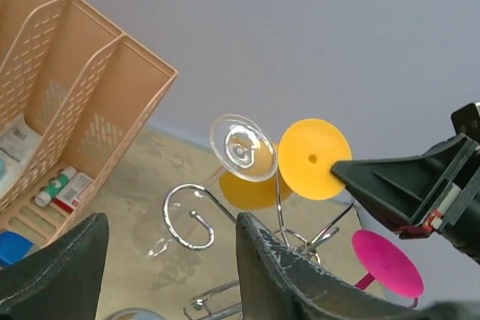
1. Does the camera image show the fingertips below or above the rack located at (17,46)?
Below.
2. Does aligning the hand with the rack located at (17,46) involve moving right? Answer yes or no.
No.
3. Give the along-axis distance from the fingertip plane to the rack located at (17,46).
31.8 cm.
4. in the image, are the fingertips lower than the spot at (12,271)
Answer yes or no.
No.
